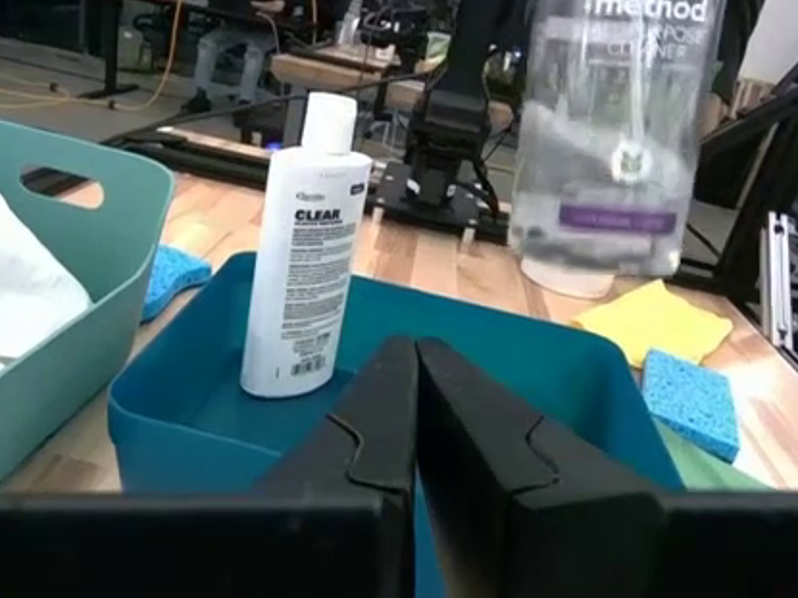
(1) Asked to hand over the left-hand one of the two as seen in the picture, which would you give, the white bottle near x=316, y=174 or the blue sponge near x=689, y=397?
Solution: the white bottle
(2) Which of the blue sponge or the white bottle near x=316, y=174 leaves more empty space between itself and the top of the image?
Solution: the blue sponge
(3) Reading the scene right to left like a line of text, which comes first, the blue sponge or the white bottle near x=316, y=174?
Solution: the blue sponge
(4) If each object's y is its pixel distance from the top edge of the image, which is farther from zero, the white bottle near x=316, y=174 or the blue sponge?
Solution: the blue sponge
